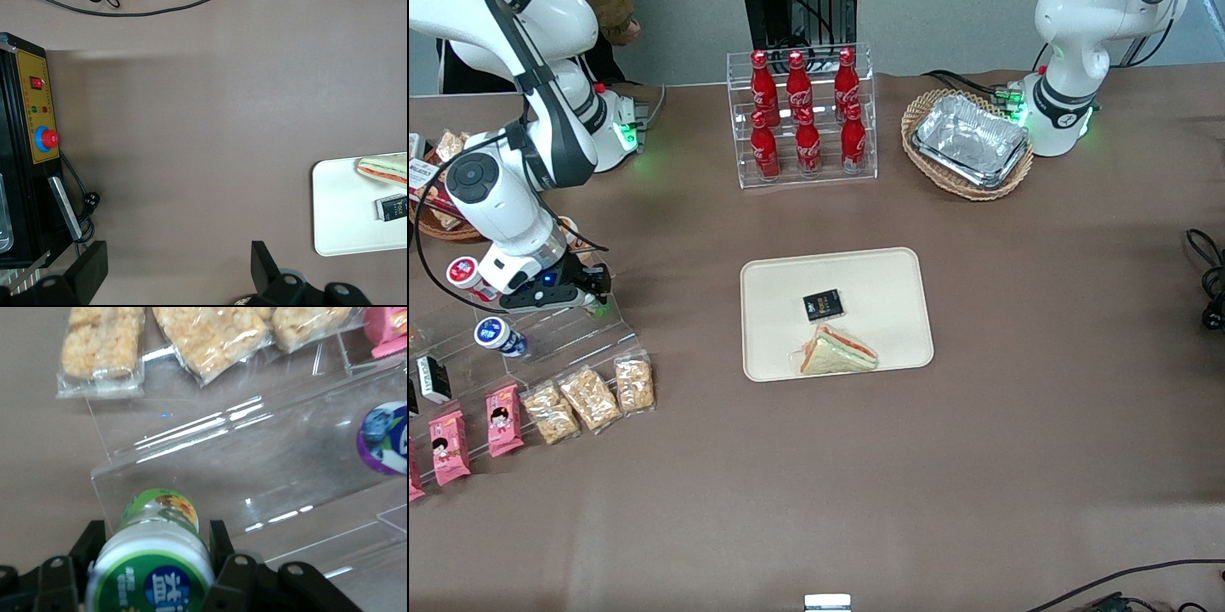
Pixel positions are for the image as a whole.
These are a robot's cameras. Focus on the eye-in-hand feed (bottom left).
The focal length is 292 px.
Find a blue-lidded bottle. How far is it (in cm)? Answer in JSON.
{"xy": [389, 439], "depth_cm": 17.0}
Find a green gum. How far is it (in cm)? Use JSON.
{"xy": [152, 562], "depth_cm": 11.2}
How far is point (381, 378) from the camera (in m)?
0.20
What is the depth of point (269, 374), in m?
0.28
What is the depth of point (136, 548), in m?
0.11
